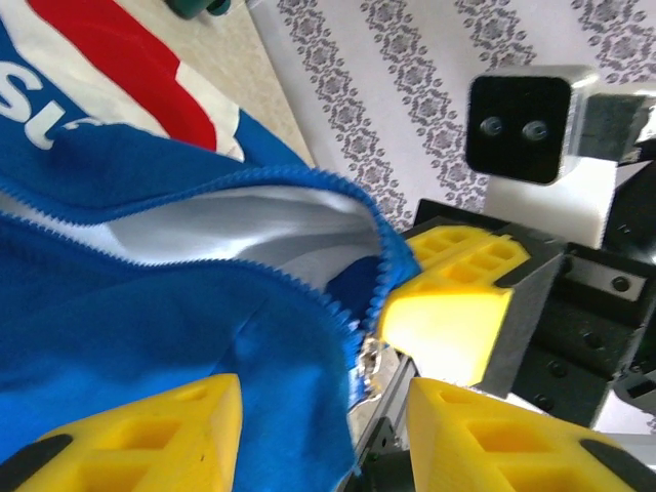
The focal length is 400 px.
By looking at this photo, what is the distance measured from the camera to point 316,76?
28.98 inches

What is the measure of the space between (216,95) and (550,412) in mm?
417

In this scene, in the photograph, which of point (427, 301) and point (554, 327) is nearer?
point (427, 301)

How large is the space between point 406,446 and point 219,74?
561mm

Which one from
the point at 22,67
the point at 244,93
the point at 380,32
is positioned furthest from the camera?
the point at 380,32

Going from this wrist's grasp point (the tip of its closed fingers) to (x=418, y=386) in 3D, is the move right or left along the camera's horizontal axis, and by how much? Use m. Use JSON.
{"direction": "right", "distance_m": 0.020}

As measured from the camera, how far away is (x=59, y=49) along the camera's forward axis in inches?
10.81

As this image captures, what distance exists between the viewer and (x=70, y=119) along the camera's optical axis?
0.836 ft

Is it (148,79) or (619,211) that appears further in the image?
(148,79)

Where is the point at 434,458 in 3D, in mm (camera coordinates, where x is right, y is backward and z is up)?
(20, -70, -37)

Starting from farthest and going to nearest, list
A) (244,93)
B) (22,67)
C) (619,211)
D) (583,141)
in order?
1. (244,93)
2. (22,67)
3. (619,211)
4. (583,141)

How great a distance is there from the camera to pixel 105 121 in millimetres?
275

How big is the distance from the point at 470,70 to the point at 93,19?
54.2 cm

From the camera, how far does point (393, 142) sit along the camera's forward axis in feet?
2.295

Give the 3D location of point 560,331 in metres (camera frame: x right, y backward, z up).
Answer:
(0.095, -0.160, -0.033)

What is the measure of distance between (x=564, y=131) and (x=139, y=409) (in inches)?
6.24

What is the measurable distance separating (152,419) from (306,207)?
8.1 cm

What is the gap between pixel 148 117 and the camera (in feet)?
1.023

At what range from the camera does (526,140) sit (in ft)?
0.512

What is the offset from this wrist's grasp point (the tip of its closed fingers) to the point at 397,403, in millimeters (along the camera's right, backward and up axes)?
(112, -501, -193)

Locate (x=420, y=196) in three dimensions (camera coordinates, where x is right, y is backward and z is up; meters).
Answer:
(0.171, -0.693, 0.091)

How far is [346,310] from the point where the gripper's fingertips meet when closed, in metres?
0.035

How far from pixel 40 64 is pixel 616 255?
1.106ft

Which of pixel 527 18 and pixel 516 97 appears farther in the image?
pixel 527 18

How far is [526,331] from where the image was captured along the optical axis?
0.140 meters

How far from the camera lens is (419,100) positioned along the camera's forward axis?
674 mm

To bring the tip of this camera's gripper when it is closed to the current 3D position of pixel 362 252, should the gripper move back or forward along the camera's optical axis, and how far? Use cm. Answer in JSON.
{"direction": "forward", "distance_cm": 4.4}
